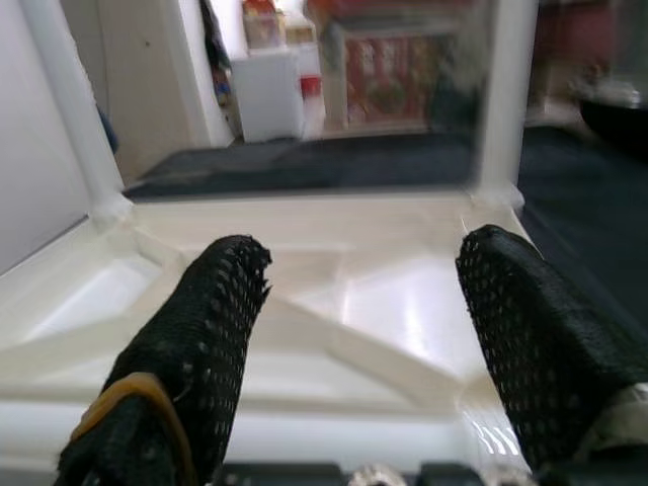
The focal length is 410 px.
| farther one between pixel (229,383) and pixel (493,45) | pixel (493,45) |
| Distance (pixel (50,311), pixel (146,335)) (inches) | 14.4 |
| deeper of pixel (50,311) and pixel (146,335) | pixel (50,311) |
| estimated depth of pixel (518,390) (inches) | 2.8 |
